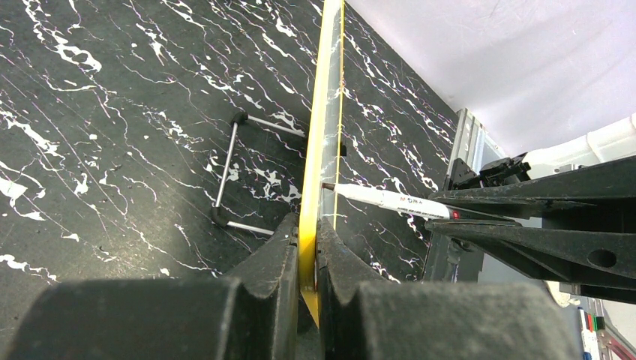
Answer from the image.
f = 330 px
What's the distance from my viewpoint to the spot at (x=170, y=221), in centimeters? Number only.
33.1

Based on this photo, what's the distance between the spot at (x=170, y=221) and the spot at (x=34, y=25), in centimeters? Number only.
24.9

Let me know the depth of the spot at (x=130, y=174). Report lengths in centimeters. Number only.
32.7

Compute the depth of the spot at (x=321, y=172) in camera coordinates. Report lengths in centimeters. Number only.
13.5

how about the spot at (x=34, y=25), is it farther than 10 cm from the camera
Yes.

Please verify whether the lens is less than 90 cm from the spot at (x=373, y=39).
Yes.

